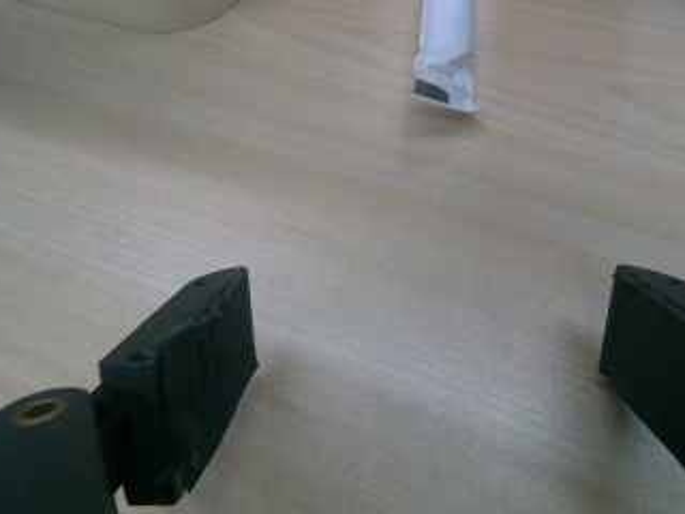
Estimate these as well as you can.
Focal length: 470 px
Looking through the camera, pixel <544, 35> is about 6.2 in away.
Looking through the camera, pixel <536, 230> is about 4.7 in away.
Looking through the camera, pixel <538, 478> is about 3.7 in away.
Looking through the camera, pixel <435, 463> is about 3.8 in away.
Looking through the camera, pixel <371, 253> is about 4.8 in away.
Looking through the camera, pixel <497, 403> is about 4.0 in away.
